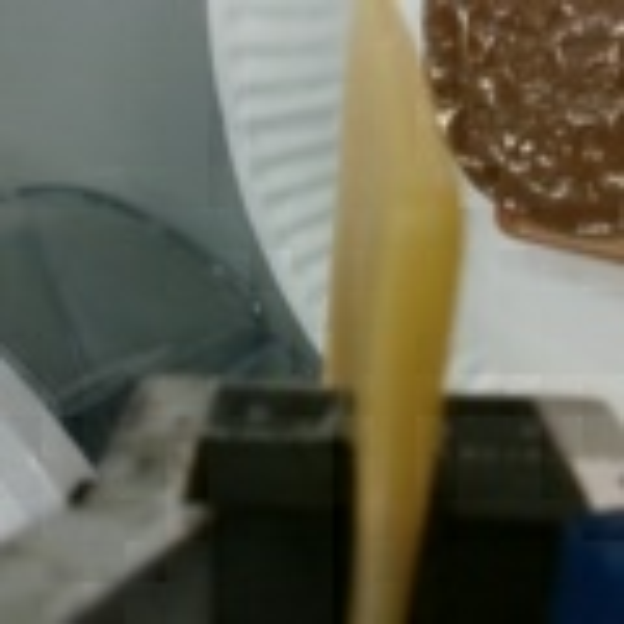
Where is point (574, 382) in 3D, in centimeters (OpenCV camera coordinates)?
(5.6, 1.1, 18.6)

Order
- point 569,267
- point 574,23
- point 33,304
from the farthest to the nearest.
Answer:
point 33,304 > point 569,267 > point 574,23

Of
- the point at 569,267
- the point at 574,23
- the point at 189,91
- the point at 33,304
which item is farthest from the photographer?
the point at 33,304

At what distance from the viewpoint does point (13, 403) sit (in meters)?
0.18

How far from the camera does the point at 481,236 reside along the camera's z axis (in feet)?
0.62

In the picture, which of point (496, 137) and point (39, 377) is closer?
point (496, 137)

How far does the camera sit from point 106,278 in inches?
11.09

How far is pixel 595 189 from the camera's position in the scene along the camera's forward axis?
0.15 meters

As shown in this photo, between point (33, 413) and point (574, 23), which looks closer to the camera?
point (574, 23)

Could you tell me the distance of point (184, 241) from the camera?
9.97 inches

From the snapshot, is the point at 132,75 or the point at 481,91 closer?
the point at 481,91

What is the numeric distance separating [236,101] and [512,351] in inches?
3.64

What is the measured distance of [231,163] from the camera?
0.23 m

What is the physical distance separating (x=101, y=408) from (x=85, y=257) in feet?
0.30

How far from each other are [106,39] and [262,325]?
100mm

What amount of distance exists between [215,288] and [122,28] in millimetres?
82

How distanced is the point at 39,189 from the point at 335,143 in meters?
0.14

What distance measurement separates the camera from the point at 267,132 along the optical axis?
19.9 centimetres

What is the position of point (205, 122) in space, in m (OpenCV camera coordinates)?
(-0.039, -0.063, 0.234)

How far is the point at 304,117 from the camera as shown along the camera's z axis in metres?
0.20

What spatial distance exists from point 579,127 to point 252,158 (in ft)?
0.28

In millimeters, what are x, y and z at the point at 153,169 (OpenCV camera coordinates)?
(-59, -54, 253)

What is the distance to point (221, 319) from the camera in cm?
24.9
